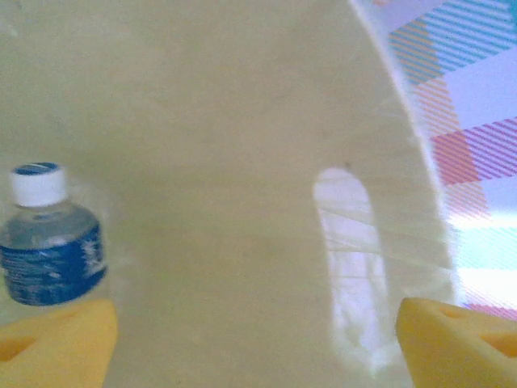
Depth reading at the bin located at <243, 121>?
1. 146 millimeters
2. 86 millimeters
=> 1
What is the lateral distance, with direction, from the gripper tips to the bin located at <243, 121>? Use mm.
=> left: 5 millimeters
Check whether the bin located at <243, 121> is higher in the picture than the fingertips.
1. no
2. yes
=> 2
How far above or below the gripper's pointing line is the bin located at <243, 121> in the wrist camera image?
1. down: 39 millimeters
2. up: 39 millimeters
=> 2
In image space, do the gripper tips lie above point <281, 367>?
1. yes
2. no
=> 1
